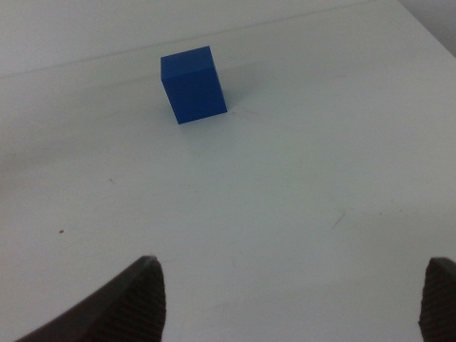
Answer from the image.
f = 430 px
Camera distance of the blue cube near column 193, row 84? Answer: 41.1 centimetres
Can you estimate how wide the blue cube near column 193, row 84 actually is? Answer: 5.1 centimetres
